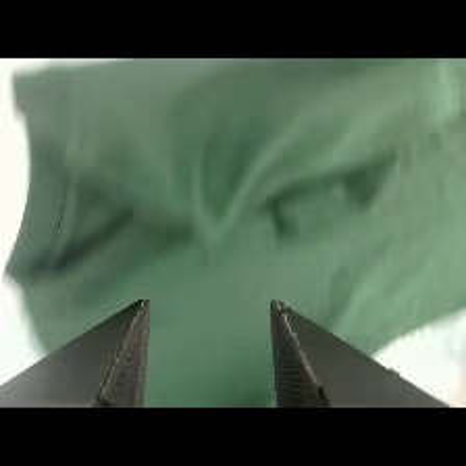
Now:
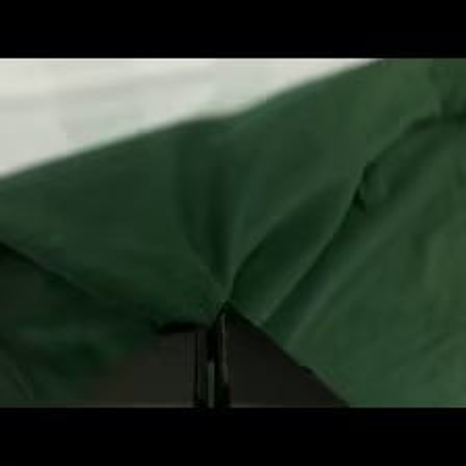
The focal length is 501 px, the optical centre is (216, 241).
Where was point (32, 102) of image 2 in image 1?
out of view
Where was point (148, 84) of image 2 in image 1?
out of view
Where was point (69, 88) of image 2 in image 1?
out of view
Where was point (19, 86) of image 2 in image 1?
out of view
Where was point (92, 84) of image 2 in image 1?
out of view
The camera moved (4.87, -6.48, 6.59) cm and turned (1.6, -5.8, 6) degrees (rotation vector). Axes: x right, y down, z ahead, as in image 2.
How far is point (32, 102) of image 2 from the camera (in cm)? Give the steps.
Match in image 1: out of view, so can't triangulate
Estimated depth: about 20.7 cm
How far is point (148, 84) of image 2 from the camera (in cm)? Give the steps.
Match in image 1: out of view, so can't triangulate
Estimated depth: about 23.2 cm
